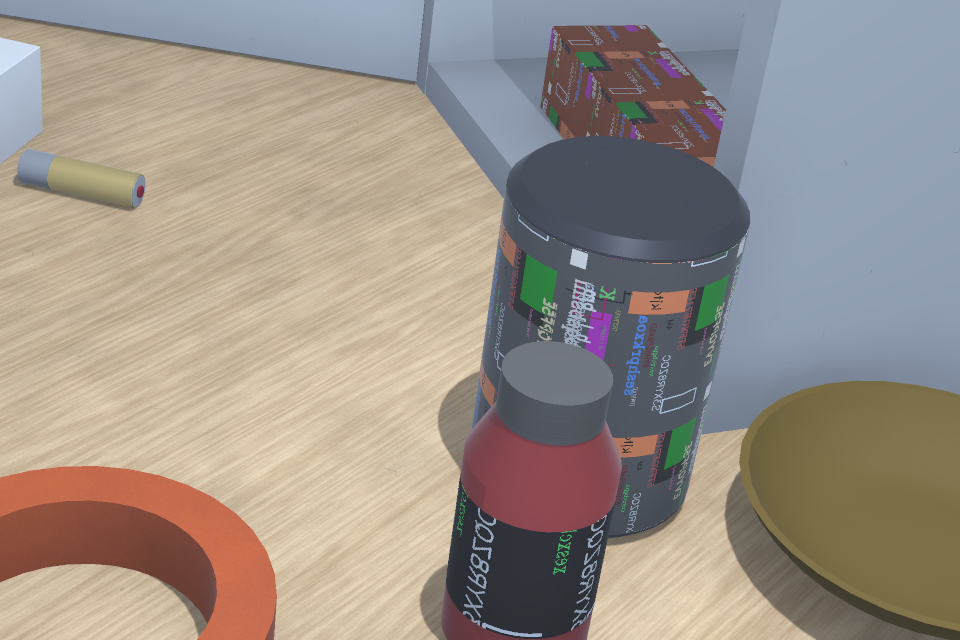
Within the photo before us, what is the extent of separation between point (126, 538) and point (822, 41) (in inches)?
10.13

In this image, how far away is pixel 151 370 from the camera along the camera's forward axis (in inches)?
22.28

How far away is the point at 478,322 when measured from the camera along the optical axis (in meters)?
0.617

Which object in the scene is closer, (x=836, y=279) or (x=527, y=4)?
(x=836, y=279)

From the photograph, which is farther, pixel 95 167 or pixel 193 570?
pixel 95 167

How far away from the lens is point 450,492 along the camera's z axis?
528mm

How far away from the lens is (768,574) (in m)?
0.512

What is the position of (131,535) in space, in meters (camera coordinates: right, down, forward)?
(-0.102, 0.063, 0.473)

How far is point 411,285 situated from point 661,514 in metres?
0.163

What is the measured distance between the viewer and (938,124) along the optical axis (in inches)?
20.94

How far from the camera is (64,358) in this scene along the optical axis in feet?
1.857

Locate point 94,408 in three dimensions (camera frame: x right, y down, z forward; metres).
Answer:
(-0.129, 0.030, 0.544)

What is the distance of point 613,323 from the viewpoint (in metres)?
0.468

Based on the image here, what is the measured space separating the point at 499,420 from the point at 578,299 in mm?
52

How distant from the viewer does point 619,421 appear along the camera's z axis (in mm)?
486

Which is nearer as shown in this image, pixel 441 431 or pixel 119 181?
pixel 441 431

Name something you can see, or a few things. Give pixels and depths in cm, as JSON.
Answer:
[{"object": "bottle", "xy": [534, 501], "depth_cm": 42.7}, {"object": "can", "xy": [622, 295], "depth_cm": 46.3}]

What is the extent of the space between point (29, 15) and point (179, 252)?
23.1 cm
